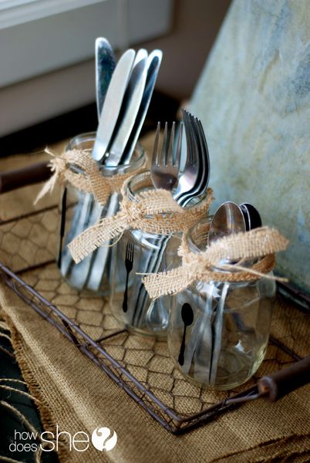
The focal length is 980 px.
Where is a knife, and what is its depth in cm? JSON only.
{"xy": [116, 153], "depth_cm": 86.4}
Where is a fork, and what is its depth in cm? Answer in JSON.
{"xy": [180, 195], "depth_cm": 81.3}
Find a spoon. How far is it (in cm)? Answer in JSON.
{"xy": [217, 231], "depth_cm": 78.1}
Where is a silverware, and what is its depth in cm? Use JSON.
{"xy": [131, 142], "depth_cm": 85.6}
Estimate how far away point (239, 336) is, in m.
0.819
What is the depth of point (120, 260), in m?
0.873
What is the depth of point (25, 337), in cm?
85.3
